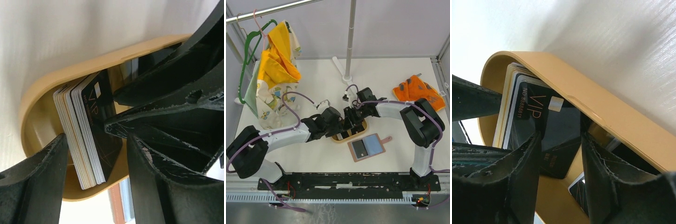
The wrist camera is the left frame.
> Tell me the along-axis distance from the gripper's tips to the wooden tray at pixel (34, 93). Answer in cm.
1.5 centimeters.
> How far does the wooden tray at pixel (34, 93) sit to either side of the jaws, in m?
0.042 meters to the left.
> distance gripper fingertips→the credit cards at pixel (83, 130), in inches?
0.6 inches.
